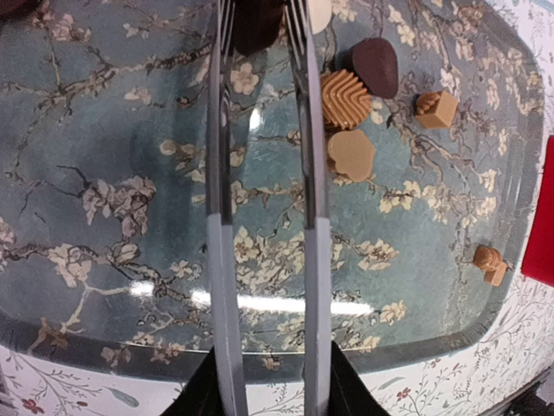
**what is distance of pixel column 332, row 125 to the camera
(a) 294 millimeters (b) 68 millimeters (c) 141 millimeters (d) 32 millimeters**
(c)

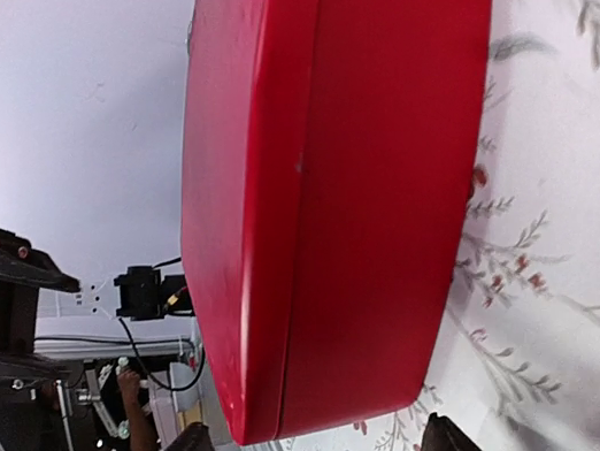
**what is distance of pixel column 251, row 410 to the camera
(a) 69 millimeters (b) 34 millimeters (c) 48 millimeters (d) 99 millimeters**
(d)

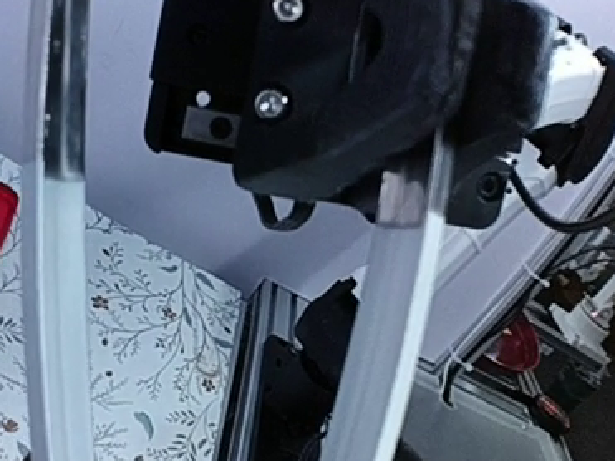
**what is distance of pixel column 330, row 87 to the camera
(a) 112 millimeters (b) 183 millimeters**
(a)

